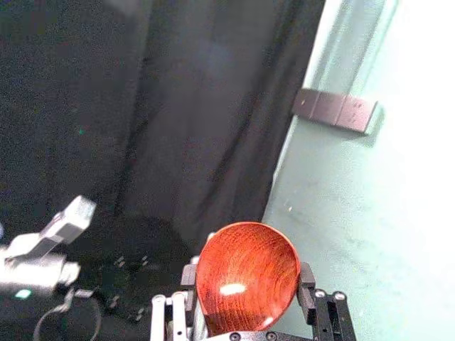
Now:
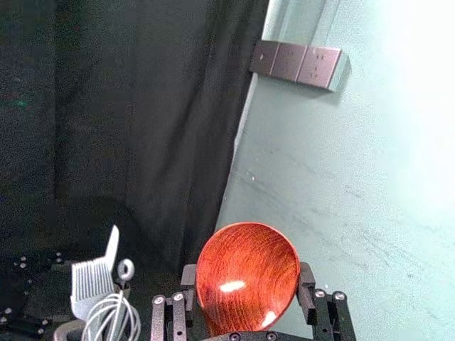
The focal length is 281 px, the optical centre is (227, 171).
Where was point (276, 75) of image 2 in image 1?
[316, 118]
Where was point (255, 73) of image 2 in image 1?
[296, 115]
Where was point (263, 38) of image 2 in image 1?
[304, 87]
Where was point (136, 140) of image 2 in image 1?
[188, 168]
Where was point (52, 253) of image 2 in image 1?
[137, 258]
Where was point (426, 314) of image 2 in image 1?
out of view
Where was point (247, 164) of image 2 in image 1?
[285, 195]
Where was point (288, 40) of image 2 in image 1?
[327, 89]
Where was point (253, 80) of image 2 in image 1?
[293, 121]
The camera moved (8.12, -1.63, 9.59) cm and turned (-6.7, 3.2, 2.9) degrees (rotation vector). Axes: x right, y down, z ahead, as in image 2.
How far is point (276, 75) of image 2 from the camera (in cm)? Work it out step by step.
Same point in image 1: (316, 118)
Lens distortion: small
With the camera's turn undone = (316, 118) rotated by (6.7, -3.2, -2.9) degrees = (298, 80)
Shift in x = 298 − 276 = 22 px
Pixels from centre = 298 − 227 = 71 px
Depth = (focal length × move right − pixels from centre × move ahead) / shift = (281 × 8.12 − 71 × 9.59) / 22 = (2281.72 − 680.89) / 22 = 1600.83 / 22 = 72.8 cm
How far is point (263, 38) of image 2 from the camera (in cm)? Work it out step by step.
Same point in image 1: (304, 87)
Lens distortion: small
With the camera's turn undone = (304, 87) rotated by (6.7, -3.2, -2.9) degrees = (285, 48)
Shift in x = 285 − 263 = 22 px
Pixels from centre = 285 − 227 = 58 px
Depth = (focal length × move right − pixels from centre × move ahead) / shift = (281 × 8.12 − 58 × 9.59) / 22 = (2281.72 − 556.22) / 22 = 1725.5 / 22 = 78.4 cm
